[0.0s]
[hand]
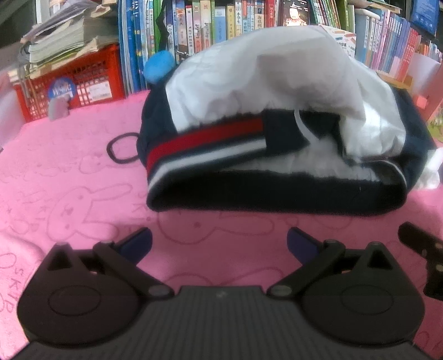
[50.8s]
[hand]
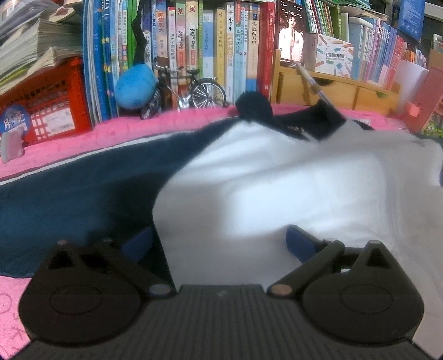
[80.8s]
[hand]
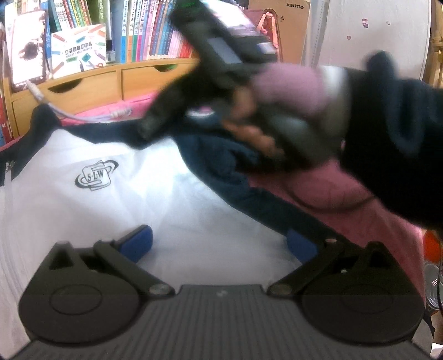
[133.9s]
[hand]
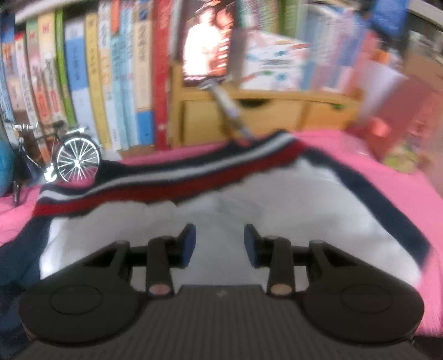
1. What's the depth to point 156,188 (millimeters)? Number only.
194
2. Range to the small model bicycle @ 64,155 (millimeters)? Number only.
209
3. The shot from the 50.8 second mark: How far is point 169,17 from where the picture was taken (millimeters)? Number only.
281
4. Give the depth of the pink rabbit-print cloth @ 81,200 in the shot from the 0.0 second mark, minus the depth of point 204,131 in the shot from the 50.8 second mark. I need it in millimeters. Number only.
-54
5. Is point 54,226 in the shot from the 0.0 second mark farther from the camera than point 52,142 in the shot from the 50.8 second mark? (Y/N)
N.
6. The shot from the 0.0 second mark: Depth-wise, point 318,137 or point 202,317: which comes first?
point 202,317
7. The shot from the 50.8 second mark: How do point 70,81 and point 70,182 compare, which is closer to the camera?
point 70,182
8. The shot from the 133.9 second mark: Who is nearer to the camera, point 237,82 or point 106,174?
point 106,174
